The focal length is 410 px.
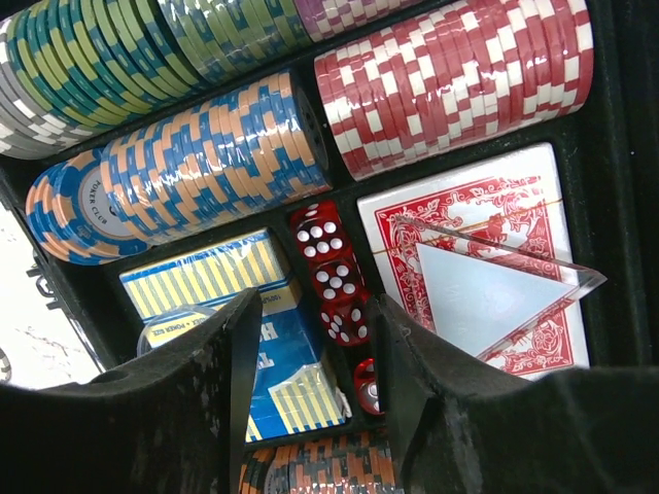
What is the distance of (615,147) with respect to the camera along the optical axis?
4.26 inches

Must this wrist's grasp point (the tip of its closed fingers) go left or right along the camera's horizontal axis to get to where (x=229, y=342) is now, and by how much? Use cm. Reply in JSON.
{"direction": "left", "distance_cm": 2.1}

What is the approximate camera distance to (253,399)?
0.562ft

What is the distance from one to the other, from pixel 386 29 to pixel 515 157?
57mm

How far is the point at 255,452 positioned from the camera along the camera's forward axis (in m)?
0.184

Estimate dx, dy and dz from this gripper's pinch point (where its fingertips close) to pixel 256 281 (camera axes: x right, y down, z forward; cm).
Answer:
(-2.3, -0.8, 0.3)

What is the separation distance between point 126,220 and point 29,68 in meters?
0.050

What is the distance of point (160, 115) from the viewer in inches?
5.28

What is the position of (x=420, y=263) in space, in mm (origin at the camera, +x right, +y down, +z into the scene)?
(30, 5, 140)

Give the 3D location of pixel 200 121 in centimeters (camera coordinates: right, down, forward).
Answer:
(-3.9, -3.8, 12.0)

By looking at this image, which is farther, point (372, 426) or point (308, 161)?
point (372, 426)

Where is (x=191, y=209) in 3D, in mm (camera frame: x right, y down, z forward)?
(-45, -13, 127)

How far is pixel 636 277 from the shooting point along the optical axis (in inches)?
4.72

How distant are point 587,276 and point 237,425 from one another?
0.396ft

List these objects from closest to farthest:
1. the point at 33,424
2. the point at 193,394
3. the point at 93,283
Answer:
the point at 33,424 → the point at 193,394 → the point at 93,283

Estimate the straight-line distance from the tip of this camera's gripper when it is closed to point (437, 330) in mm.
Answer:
45

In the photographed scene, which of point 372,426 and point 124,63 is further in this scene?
point 372,426

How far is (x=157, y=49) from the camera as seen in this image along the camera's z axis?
0.368ft

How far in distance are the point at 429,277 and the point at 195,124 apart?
90mm

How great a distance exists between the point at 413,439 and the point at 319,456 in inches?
4.28

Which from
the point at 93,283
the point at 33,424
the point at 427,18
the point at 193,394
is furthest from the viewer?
the point at 93,283

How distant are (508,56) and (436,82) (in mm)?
18

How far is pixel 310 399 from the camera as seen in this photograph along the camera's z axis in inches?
6.63

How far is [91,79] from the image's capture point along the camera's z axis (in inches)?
4.56

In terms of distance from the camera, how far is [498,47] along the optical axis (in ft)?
0.325

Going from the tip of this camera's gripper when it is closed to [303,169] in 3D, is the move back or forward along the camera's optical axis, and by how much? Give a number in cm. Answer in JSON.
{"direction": "back", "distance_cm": 3.1}

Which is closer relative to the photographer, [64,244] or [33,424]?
[33,424]
